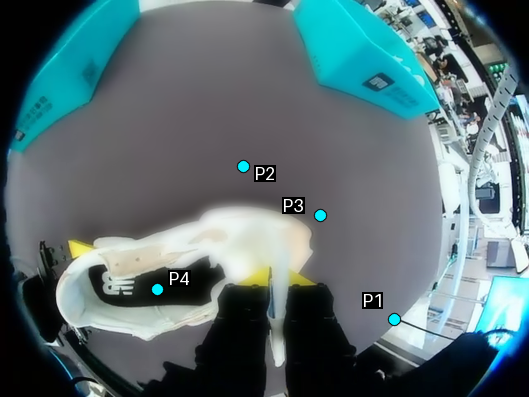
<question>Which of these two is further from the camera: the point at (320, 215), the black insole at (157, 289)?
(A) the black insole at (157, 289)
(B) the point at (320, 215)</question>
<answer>(B)</answer>
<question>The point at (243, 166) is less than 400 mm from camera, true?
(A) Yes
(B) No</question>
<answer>(A)</answer>
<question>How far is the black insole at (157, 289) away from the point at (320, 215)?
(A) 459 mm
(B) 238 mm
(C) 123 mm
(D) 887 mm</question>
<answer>(B)</answer>
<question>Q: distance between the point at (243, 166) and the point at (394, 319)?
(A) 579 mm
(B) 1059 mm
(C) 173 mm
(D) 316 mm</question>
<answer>(A)</answer>
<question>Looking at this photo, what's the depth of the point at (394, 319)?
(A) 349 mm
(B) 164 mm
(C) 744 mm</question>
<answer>(A)</answer>
